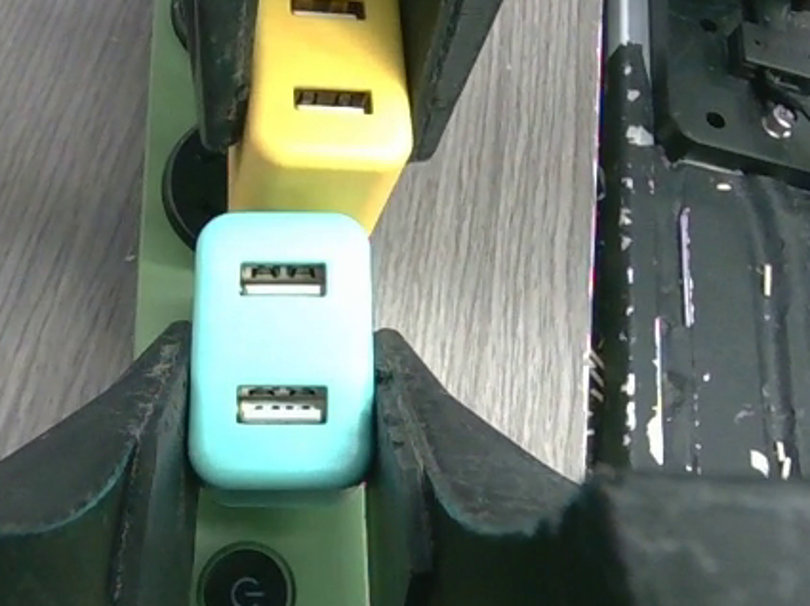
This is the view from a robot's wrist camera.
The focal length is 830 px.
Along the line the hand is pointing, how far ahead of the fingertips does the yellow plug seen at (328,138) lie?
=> 1.0 centimeters
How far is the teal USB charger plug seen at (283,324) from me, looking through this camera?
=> 11.6 centimeters
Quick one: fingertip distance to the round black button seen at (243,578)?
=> 4.1 centimeters
